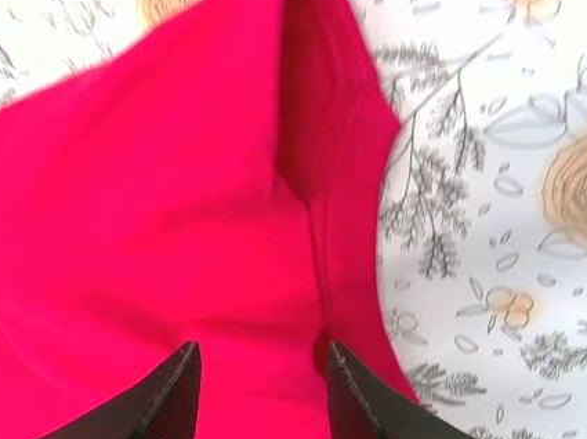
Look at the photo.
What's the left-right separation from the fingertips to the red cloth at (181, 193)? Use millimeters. It's 36mm to the left.
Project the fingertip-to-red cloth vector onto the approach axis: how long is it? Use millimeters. 101mm along the approach axis.
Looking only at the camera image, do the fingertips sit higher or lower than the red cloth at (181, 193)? The fingertips are lower in the camera image.
